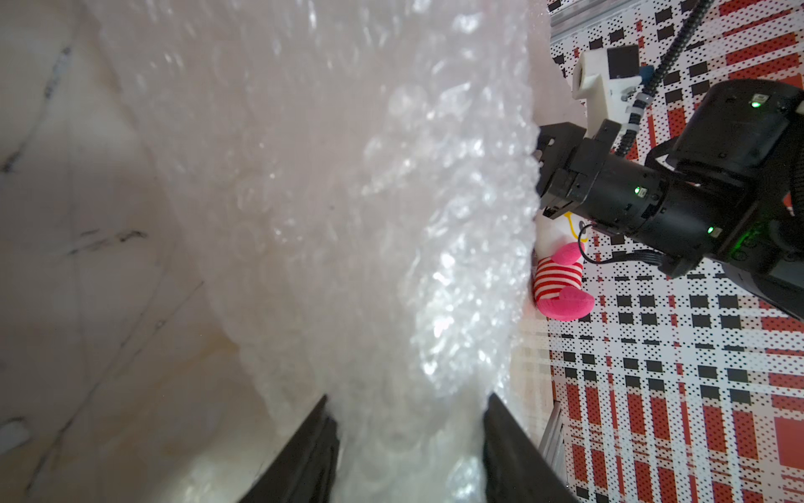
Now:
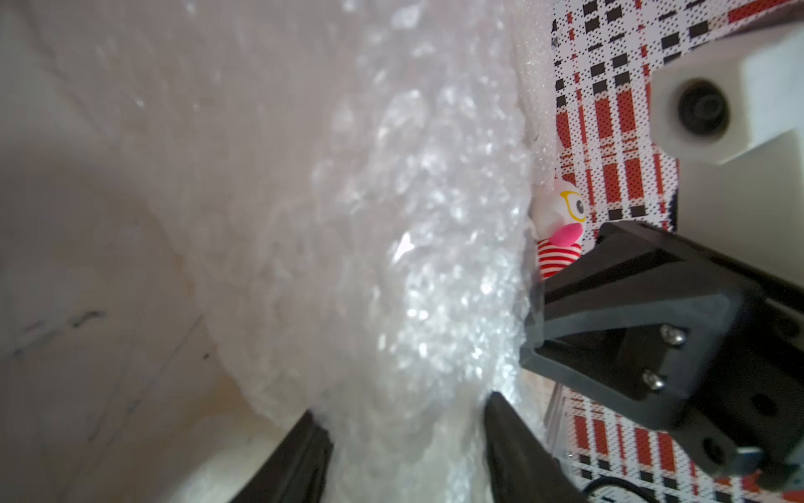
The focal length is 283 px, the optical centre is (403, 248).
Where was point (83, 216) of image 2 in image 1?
[139, 150]
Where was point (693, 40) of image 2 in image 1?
[693, 78]
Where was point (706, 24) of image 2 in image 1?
[705, 65]
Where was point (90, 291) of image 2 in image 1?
[137, 214]
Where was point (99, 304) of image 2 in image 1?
[143, 227]
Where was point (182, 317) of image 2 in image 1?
[209, 255]
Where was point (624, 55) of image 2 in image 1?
hidden
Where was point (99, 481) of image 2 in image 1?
[124, 385]
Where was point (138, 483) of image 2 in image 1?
[156, 396]
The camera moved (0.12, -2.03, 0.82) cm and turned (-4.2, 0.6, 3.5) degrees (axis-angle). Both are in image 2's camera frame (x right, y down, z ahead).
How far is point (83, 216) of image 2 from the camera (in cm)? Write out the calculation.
Match in image 1: (139, 150)
Lens distortion: small
Without the rotation = (139, 150) rotated by (4.2, -0.6, -3.5) degrees = (120, 142)
Parallax in y = 142 - 216 = -74 px
Pixels from centre = 142 - 248 = -106 px
Depth = (focal length · move down - pixels from centre · move ahead) / parallax = (283 · (-2.03) - (-106) · 0.82) / (-74) = (-574.49 - (-86.92)) / (-74) = -487.57 / (-74) = 6.6 cm
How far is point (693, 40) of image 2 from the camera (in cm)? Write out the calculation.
Match in image 1: (693, 78)
Lens distortion: small, but non-square pixels can throw off triangulation
Depth ≈ 45.3 cm
